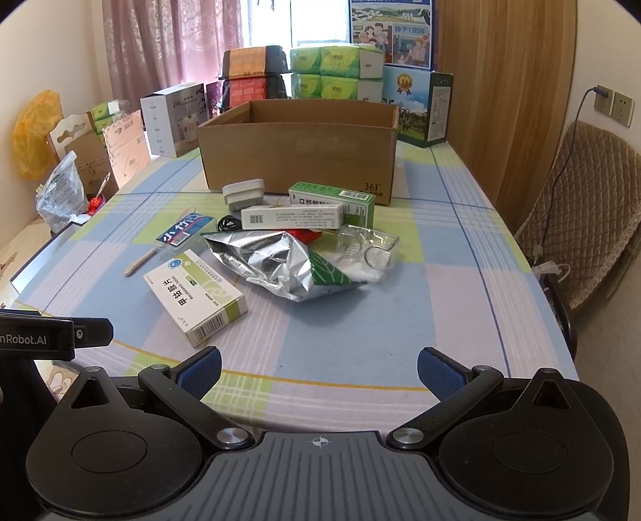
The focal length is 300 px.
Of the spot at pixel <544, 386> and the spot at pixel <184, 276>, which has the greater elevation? The spot at pixel <544, 386>
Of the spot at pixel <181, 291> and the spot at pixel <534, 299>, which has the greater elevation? The spot at pixel <181, 291>
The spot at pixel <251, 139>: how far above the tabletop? 10.1 cm
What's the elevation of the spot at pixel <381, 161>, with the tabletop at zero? 7.5 cm
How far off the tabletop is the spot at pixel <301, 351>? 0.0 cm
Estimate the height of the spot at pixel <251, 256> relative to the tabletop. 2.8 cm
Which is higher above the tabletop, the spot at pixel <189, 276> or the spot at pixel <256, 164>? The spot at pixel <256, 164>
